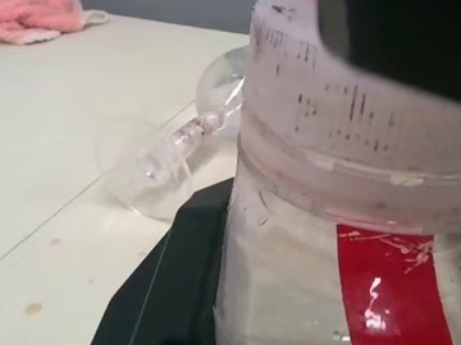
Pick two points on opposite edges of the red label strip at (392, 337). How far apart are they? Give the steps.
True span ≈ 1.1 cm
Opposite edges: (351, 340), (450, 335)
Span in the image = √((450 − 351)² + (340 − 335)²) = 99 px
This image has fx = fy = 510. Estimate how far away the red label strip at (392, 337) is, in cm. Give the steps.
Depth = focal length × true span / span in the image = 510 × 1.1 / 99 = 5.7 cm
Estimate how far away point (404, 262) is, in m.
0.062
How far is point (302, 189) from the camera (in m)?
0.061
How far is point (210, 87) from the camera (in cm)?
36.6
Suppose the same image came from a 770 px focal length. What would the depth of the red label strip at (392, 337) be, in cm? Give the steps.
Depth = focal length × true span / span in the image = 770 × 1.1 / 99 = 8.6 cm
